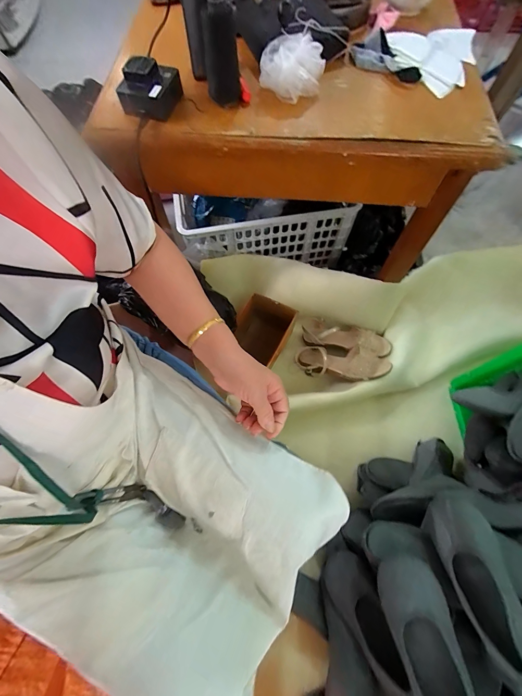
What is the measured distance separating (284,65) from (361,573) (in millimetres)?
911

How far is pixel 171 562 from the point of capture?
0.389m

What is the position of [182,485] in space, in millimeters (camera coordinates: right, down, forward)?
(-104, 183, 406)

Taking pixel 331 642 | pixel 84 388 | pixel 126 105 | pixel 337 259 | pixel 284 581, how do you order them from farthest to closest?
pixel 337 259
pixel 331 642
pixel 126 105
pixel 284 581
pixel 84 388

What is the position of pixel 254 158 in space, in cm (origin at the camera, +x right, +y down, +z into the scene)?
(-1.0, -29.9, 47.9)

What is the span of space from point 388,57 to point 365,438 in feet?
2.674

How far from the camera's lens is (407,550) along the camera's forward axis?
0.514 meters

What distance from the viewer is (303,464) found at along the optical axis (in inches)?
17.25

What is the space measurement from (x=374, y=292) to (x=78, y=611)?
79.6 centimetres

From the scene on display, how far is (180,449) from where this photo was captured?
1.333 feet

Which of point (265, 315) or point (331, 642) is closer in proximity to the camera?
point (331, 642)

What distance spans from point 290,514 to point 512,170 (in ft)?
4.068

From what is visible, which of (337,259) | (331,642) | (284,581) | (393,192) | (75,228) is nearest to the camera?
(75,228)

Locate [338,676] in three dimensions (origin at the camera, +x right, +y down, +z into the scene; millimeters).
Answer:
(148, 629, 583)

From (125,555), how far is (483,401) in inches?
27.73

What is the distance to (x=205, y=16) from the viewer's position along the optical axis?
395mm

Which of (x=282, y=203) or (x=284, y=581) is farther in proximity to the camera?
(x=282, y=203)

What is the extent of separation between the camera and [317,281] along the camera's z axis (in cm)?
84.6

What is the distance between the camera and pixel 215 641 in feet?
1.091

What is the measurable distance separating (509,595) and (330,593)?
330 millimetres

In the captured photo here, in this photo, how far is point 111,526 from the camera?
39.0 centimetres

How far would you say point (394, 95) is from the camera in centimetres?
48.9
